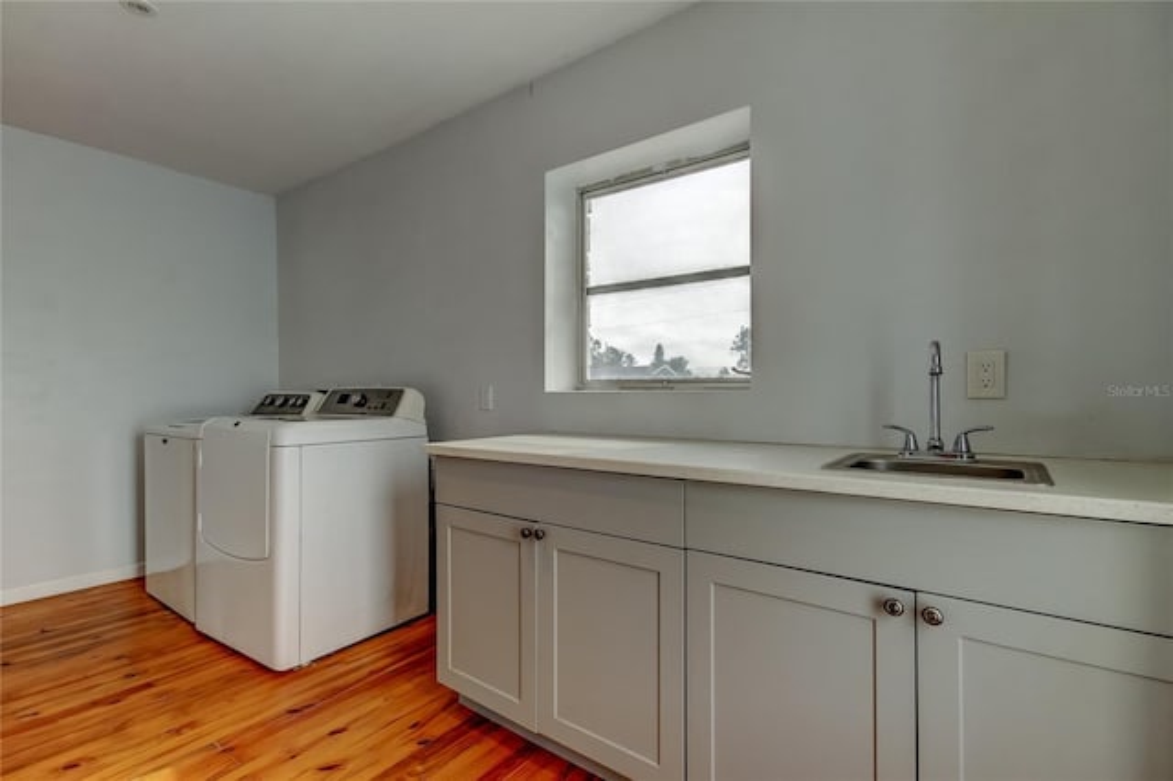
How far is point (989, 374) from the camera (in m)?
1.45
